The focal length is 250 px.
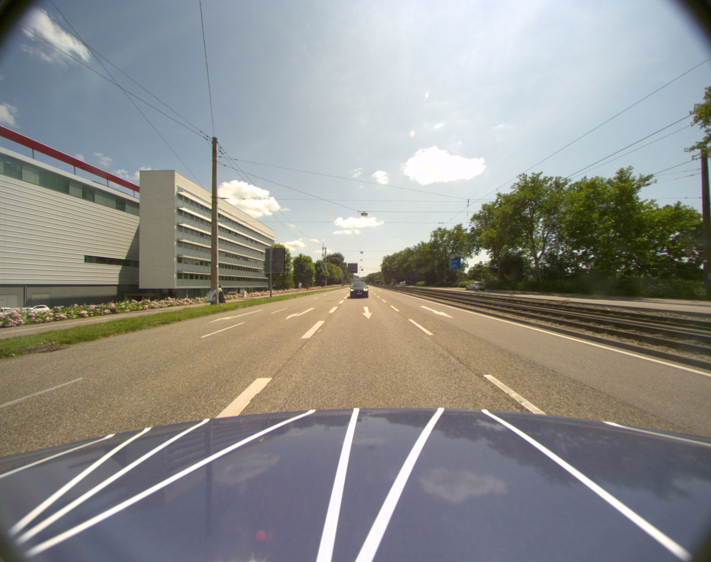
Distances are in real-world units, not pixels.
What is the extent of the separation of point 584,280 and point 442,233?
42684 millimetres

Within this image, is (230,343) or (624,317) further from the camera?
(624,317)

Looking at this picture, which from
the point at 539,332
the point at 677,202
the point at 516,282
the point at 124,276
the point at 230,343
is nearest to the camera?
the point at 230,343

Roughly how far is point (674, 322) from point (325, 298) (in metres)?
23.3

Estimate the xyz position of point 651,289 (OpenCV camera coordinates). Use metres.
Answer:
(25.16, 0.53, 21.34)

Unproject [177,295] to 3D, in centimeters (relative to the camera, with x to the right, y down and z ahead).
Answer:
(-4843, 306, 6730)

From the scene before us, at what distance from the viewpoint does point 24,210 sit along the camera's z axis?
1626 inches

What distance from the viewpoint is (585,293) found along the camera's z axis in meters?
27.1

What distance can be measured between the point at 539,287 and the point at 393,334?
1392 inches

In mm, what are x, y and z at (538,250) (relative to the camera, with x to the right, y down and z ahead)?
(27381, -4940, 37573)

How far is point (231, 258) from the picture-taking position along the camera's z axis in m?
73.7

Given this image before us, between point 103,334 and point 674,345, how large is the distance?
16839 millimetres

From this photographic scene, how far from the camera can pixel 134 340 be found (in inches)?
319

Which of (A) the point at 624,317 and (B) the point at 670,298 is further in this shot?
(B) the point at 670,298

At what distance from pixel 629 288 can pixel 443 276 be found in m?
48.7

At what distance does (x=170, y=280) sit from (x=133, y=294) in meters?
15.1

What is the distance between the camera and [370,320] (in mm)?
10743

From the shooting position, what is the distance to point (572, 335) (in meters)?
7.63

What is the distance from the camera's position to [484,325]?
9.16 meters

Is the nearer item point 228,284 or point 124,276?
point 124,276

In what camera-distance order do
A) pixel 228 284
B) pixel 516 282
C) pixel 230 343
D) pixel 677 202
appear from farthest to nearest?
pixel 228 284 > pixel 516 282 > pixel 677 202 > pixel 230 343

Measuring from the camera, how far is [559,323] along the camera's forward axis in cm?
976

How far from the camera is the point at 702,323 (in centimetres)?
911
